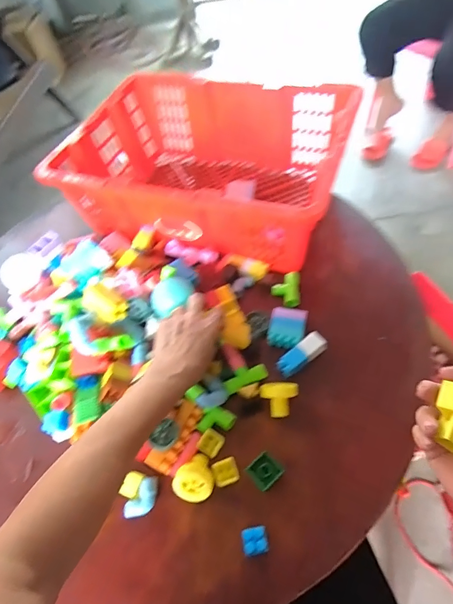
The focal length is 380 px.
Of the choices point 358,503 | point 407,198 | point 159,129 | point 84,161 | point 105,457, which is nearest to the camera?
point 105,457

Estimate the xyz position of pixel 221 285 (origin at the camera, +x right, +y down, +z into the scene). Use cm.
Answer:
(-0.8, -2.7, 60.9)

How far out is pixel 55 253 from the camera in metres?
0.67

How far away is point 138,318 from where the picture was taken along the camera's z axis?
0.54 meters

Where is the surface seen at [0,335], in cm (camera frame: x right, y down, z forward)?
(-37.0, 5.5, 62.4)

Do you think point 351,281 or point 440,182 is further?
point 440,182

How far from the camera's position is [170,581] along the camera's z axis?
1.349ft

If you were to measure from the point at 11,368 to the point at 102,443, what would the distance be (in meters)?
0.29

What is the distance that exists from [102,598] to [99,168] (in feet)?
2.26

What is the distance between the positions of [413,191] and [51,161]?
1.40 m

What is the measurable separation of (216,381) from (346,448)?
18.3 cm

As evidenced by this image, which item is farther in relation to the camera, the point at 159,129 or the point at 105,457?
the point at 159,129

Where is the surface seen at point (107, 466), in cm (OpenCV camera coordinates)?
(-11.0, 15.3, 35.3)

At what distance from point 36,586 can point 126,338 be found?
26.4cm

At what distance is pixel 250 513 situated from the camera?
438mm

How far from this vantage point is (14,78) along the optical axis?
2201 mm

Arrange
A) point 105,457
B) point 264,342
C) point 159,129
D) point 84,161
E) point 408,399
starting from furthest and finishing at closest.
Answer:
point 159,129
point 84,161
point 264,342
point 408,399
point 105,457

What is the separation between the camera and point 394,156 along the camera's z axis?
5.989ft

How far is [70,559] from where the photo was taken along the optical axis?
32.0 cm

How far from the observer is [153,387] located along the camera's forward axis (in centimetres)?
40.0

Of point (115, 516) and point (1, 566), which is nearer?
point (1, 566)

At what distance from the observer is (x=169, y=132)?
86.0 cm

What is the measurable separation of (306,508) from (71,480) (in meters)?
0.26
